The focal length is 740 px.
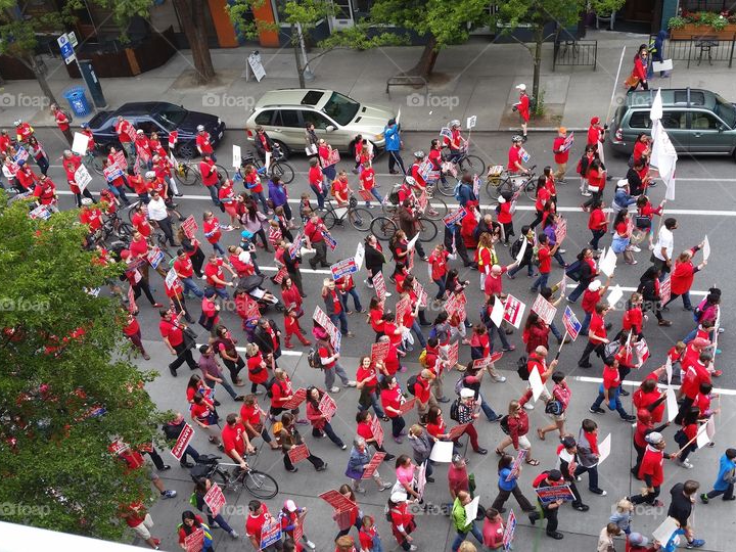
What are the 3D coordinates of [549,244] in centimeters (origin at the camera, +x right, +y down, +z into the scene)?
(348, -60, 1398)

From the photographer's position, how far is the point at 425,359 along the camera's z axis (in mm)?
11949

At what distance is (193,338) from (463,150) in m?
8.39

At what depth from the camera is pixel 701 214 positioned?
16.0m

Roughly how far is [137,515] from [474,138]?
14.5m

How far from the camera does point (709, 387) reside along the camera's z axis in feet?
33.6

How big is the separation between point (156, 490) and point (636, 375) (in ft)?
27.0

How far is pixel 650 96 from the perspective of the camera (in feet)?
58.8

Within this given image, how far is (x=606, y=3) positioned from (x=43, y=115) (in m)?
19.4

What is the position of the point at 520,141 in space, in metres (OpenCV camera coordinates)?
(3.54, -3.11, 16.92)

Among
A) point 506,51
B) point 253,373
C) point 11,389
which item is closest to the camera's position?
point 11,389

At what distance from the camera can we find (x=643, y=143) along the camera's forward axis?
15.9 m

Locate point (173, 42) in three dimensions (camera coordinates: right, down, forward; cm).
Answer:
(-762, -918, 2958)

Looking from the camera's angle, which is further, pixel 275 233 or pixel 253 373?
pixel 275 233

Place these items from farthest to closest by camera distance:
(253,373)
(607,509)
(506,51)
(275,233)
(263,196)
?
(506,51)
(263,196)
(275,233)
(253,373)
(607,509)

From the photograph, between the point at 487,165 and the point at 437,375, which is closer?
the point at 437,375

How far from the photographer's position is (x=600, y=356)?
495 inches

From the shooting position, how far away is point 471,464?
1164 cm

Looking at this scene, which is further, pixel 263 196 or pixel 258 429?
pixel 263 196

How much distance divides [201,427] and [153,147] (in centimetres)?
974

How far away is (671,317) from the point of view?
13492mm

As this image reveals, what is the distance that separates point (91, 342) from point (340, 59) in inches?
794

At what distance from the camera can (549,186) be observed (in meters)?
14.8
